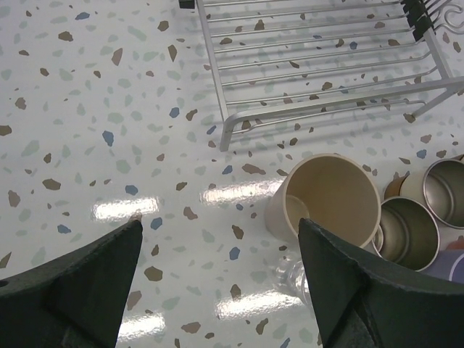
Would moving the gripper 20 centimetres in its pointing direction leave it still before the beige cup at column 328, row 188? no
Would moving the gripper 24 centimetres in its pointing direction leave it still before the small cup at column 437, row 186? no
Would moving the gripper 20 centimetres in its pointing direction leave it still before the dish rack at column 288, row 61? yes
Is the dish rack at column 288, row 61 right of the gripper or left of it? right
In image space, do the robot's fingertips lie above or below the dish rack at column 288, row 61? below
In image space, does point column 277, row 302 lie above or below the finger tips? below
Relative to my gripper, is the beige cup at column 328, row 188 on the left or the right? right
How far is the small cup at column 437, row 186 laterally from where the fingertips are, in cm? right by 26.7 centimetres
